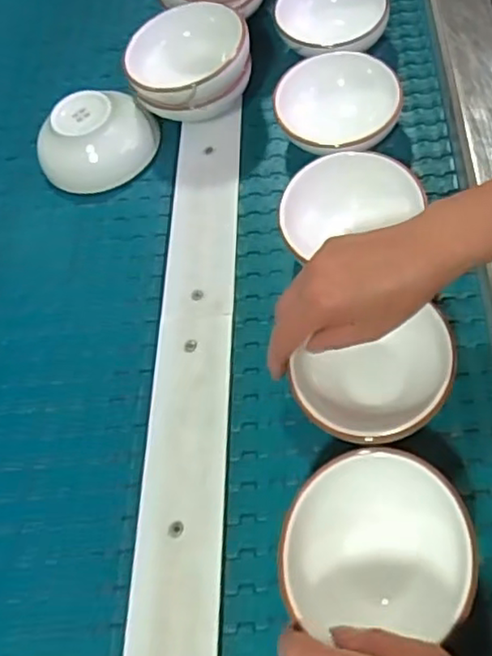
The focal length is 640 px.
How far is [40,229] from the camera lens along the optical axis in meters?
0.587

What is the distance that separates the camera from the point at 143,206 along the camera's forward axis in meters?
0.573

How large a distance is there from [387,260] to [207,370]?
0.170m

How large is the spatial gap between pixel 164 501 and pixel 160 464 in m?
0.024

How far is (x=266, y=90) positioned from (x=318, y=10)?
95 mm

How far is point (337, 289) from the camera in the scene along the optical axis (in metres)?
0.391

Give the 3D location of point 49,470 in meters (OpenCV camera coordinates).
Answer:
(-0.129, 0.091, 0.504)

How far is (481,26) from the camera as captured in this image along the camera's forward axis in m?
0.534

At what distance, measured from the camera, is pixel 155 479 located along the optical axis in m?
0.474

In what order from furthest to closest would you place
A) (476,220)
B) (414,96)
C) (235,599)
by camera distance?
(414,96) → (235,599) → (476,220)

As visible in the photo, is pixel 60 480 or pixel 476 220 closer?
pixel 476 220

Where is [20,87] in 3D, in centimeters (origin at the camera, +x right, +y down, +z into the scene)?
(-22.4, -24.6, 66.1)

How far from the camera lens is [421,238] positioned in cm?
38.5

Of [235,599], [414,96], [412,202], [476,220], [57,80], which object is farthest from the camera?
[57,80]

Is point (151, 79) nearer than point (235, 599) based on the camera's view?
No

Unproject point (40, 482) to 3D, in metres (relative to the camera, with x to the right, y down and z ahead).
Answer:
(-0.133, 0.098, 0.502)

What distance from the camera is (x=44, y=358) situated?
0.537 m

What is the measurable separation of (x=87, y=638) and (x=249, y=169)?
352 mm

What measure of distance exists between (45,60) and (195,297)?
33.8 centimetres

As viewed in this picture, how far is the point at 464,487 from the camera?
16.76 inches

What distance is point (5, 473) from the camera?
0.510m

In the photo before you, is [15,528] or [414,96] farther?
[414,96]

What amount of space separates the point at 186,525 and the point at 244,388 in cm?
9.3
